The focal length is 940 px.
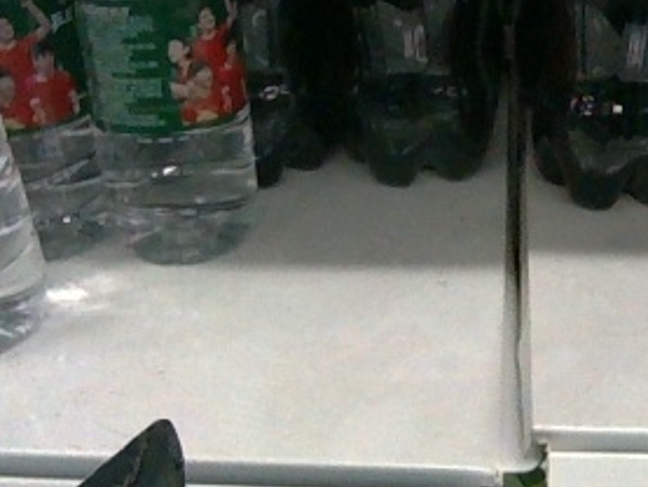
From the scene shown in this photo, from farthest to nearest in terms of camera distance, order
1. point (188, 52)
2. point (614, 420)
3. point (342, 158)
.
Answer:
point (342, 158)
point (188, 52)
point (614, 420)

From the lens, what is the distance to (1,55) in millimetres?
370

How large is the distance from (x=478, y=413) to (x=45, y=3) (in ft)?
0.724

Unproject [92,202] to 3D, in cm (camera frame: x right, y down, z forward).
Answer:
(-9.5, -1.7, 41.3)

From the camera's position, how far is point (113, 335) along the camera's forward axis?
37.0 cm

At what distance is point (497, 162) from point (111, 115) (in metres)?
0.188

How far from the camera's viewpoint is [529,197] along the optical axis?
0.418 metres

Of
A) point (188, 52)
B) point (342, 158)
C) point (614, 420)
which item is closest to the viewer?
point (614, 420)

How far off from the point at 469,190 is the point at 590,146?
7.1cm

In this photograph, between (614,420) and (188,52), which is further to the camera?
(188,52)

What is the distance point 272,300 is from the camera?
381 millimetres

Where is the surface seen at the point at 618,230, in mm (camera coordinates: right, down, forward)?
(126, -5, 387)

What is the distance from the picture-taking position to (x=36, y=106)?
385 millimetres

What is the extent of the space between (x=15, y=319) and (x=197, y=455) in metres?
0.097

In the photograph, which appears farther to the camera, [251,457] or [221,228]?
[221,228]

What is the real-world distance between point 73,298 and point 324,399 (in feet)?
0.399

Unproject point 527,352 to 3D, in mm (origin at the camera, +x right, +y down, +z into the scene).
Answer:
(72, 39, 326)

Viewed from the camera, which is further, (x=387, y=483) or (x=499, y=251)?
(x=499, y=251)

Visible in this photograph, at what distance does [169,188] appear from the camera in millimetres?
388

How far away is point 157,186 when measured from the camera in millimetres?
388

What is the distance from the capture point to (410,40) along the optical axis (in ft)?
1.341

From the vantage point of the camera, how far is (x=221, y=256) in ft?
1.346

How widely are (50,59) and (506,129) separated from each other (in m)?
0.227
